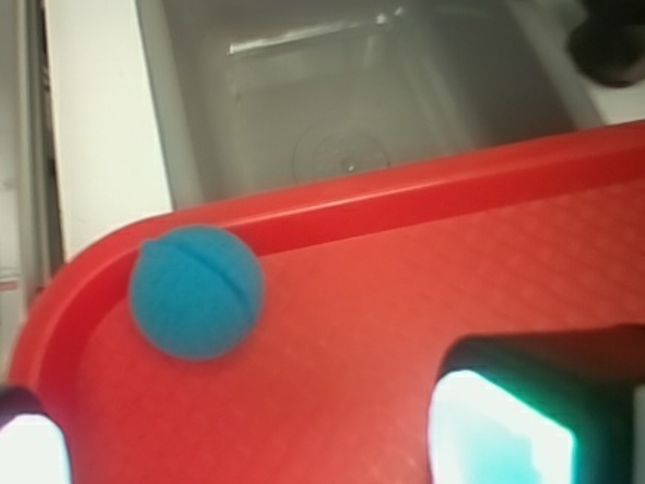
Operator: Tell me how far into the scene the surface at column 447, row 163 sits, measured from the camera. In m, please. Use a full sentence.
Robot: The range from the camera to the surface at column 447, row 163 is 0.18 m.
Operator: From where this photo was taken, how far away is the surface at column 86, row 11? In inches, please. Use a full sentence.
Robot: The estimated depth of the surface at column 86, row 11 from the camera is 8 in.
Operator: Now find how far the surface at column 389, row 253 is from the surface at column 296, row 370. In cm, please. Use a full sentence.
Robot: From the surface at column 296, row 370 to the surface at column 389, row 253 it is 5 cm.
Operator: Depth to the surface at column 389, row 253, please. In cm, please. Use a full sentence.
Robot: In camera coordinates, the surface at column 389, row 253 has a depth of 18 cm.
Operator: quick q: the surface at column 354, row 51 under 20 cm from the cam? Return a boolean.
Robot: false
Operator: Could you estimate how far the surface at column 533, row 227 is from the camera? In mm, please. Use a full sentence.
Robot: The camera is separated from the surface at column 533, row 227 by 184 mm.
